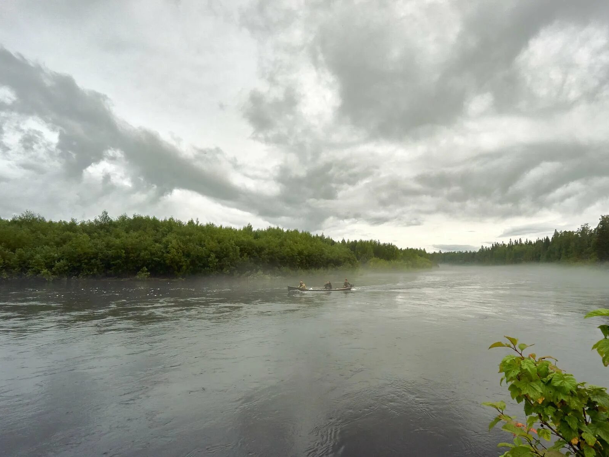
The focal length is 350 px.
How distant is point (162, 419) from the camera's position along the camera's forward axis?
1018 centimetres

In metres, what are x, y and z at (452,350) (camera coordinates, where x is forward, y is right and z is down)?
(16.51, 7.21, 5.93)

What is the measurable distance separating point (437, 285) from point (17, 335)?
5738 cm

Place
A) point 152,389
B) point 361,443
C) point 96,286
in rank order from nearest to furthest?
point 361,443, point 152,389, point 96,286

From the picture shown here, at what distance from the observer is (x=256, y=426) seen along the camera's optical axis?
9.62 m

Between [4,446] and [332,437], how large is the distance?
26.0 ft

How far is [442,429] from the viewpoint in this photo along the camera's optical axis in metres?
9.20

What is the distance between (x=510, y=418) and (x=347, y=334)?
17779 millimetres

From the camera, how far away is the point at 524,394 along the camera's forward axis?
288 centimetres

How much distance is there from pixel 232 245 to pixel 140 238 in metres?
17.8

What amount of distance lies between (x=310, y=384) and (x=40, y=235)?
3154 inches

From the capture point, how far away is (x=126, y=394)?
39.1 feet

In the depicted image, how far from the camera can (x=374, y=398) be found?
11.2m

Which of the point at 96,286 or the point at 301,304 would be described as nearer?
the point at 301,304

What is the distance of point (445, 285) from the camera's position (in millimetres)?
60375

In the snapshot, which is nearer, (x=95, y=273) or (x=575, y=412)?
(x=575, y=412)

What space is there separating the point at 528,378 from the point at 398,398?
9292 millimetres

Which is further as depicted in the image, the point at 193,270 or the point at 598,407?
the point at 193,270

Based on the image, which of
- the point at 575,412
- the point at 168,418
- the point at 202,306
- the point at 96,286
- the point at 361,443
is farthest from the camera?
the point at 96,286

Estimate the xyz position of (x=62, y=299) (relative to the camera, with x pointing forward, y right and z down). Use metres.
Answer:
(39.00, -25.37, 7.49)

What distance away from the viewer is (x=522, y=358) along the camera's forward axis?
317 cm

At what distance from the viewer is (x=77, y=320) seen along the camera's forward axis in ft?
83.4

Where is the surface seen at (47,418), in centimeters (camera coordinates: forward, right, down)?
(1042, -717, 534)
